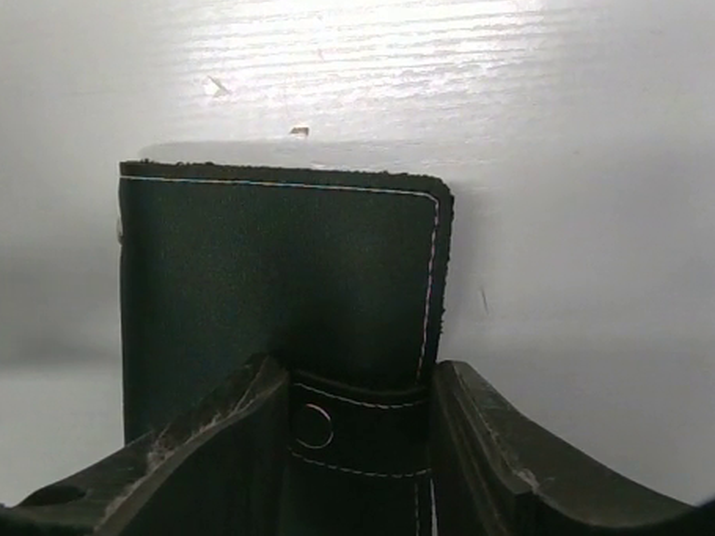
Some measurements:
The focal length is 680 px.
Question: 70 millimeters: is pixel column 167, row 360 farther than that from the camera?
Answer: Yep.

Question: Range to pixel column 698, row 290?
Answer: 144 millimeters.

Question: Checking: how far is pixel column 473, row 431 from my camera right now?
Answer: 100 millimeters.

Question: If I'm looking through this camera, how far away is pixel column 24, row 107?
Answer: 173 millimeters.

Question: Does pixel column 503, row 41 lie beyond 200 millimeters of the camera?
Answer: Nope.

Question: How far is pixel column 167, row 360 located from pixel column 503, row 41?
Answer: 104 millimeters.

